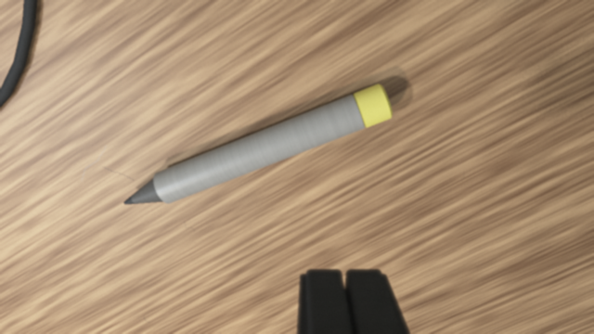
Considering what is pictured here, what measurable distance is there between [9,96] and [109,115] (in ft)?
0.130

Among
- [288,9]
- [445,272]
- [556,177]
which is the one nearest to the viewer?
[288,9]

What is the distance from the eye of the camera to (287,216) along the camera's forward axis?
0.193m

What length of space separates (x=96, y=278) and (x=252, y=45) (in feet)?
0.467

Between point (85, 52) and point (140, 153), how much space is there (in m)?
0.046

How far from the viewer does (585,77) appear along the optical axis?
0.556 feet

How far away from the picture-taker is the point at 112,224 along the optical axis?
194 mm

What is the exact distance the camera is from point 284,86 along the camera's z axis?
169mm

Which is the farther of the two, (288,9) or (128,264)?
(128,264)

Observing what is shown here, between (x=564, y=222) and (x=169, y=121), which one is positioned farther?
(x=564, y=222)

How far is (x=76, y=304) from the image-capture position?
0.696 ft

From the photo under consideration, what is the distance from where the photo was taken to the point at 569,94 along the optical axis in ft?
0.565

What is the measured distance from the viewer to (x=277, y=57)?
0.165 metres

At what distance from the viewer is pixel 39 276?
205 millimetres

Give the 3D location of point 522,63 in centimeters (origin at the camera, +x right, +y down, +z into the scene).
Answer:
(9.3, -4.3, 16.7)

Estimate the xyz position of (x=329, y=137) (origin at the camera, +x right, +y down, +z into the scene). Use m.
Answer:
(0.013, -0.012, 0.164)

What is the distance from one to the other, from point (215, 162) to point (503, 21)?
12.9cm

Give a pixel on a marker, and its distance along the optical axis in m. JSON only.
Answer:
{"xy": [267, 147], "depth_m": 0.164}
